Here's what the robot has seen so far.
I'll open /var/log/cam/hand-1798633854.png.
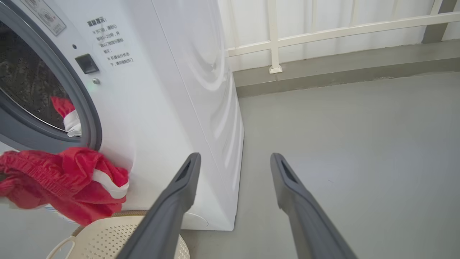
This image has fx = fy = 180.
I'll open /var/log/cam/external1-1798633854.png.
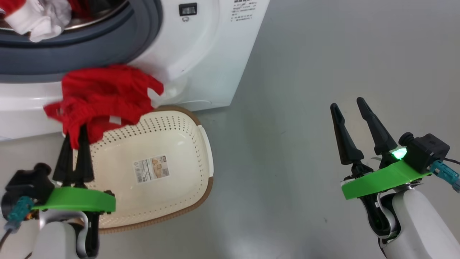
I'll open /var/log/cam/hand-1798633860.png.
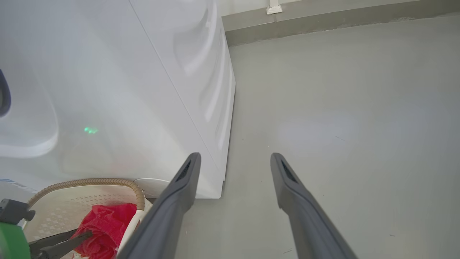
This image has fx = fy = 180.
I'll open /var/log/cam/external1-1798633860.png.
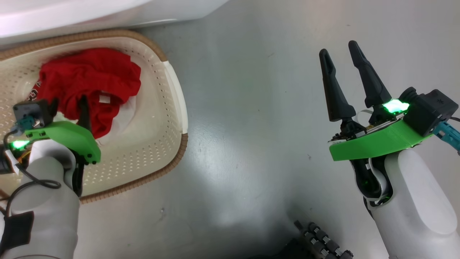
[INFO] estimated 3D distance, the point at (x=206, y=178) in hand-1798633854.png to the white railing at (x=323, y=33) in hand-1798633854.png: 1082 mm
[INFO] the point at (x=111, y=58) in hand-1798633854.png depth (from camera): 188 mm
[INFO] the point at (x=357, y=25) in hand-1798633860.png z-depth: 758 mm
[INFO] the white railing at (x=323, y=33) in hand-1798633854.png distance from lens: 950 mm
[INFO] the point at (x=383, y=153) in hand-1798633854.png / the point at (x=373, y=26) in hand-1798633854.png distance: 774 mm
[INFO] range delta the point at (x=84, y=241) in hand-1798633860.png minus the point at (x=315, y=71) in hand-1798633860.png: -304 mm
